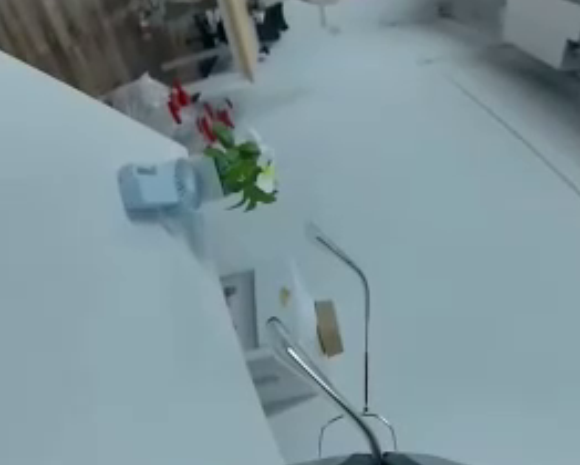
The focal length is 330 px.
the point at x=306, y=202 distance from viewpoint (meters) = 1.618
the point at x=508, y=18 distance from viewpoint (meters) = 2.371
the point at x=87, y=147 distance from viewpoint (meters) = 0.305
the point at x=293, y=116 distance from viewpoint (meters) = 2.390
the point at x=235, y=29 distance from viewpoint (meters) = 1.650
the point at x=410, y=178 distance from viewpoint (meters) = 1.579
